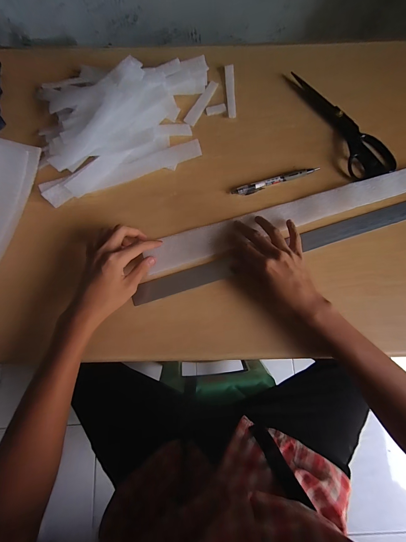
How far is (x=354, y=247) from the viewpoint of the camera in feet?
1.318

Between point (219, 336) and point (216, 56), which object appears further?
point (216, 56)

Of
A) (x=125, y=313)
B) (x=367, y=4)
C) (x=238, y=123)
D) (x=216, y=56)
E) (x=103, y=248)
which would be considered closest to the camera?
(x=103, y=248)

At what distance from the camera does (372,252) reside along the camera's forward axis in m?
0.398

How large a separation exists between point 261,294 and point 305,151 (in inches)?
10.34

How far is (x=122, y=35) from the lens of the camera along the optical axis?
95.4 centimetres

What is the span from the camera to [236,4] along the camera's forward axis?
930 millimetres

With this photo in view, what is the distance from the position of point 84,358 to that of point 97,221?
0.212 meters

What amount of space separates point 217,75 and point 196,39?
76.5 cm

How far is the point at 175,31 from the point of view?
98.1cm

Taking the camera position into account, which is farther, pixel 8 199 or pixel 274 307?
pixel 8 199

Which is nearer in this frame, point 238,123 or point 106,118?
point 106,118

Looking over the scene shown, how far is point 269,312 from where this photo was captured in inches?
13.65

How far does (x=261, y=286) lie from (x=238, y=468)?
0.269 meters

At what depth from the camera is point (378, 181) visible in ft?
1.351

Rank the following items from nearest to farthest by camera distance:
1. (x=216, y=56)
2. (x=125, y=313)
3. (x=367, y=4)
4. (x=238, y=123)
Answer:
(x=125, y=313), (x=238, y=123), (x=216, y=56), (x=367, y=4)

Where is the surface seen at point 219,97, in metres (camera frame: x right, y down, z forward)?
(0.030, -0.311, 0.462)

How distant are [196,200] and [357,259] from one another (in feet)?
0.888

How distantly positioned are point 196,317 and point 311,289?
160mm

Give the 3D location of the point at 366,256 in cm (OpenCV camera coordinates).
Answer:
(25.2, -2.3, 39.8)

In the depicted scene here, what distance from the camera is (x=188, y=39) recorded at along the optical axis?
100.6cm

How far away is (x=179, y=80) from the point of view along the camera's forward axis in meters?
0.433

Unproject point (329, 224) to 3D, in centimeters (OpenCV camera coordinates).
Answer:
(19.7, -7.2, 40.2)
